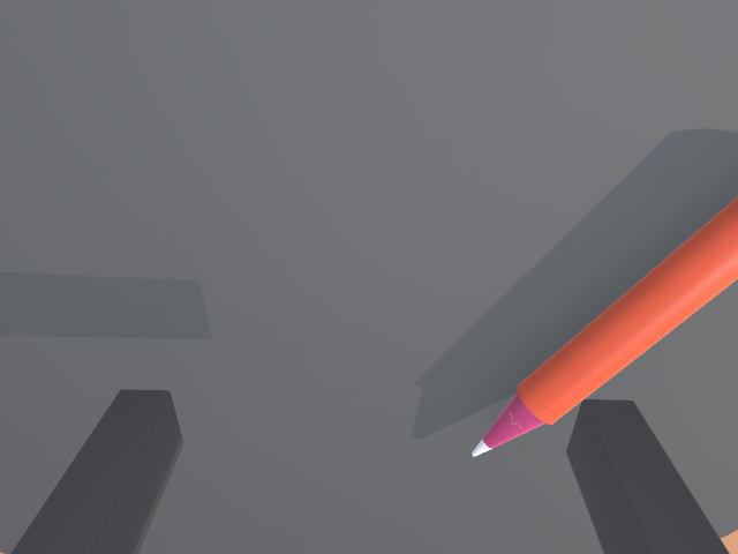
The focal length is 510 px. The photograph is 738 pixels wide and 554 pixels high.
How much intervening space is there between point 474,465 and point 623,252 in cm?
7.4

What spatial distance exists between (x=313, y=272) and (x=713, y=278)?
0.081m

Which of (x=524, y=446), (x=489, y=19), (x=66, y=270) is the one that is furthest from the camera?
(x=524, y=446)

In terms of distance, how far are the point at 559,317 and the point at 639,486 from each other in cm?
5.0

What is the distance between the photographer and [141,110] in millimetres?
93

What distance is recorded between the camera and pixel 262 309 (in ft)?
0.382

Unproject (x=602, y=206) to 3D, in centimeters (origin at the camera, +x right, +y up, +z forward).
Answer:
(4.8, 1.5, 10.5)

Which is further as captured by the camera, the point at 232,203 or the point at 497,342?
the point at 497,342

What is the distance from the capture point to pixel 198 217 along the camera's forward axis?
0.104 m

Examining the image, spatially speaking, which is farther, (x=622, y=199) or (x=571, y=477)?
(x=571, y=477)

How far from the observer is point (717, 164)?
0.330 ft

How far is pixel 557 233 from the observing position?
0.353 feet

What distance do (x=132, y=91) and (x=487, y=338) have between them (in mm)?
91

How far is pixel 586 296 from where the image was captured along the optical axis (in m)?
0.116

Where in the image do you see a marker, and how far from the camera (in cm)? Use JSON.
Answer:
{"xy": [624, 329], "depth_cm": 10.9}

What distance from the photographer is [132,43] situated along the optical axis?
87 millimetres

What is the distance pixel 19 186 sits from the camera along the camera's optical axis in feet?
0.328

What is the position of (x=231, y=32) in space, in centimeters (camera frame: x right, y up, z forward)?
(-2.3, 4.1, 8.6)
